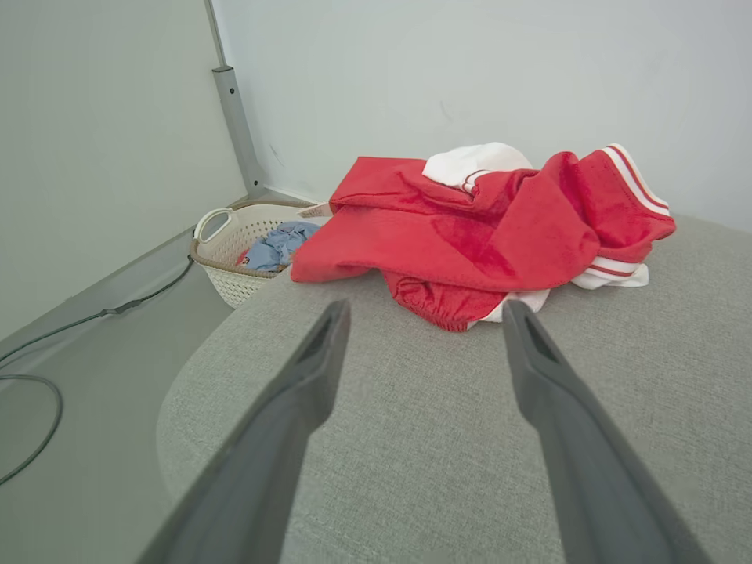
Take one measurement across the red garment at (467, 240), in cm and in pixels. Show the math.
Physical size: about 31.5 cm
Edges: (299, 249), (673, 231)
Apparent size = sqrt((673 - 299)^2 + (249 - 231)^2) = 374 px
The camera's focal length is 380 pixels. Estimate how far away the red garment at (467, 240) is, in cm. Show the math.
Depth = focal length * physical size / apparent size = 380 * 31.5 / 374 = 32.0 cm
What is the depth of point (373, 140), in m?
0.780
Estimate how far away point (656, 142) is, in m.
0.567
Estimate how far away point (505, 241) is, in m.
0.280
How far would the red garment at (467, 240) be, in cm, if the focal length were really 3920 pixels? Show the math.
Depth = focal length * physical size / apparent size = 3920 * 31.5 / 374 = 330.2 cm
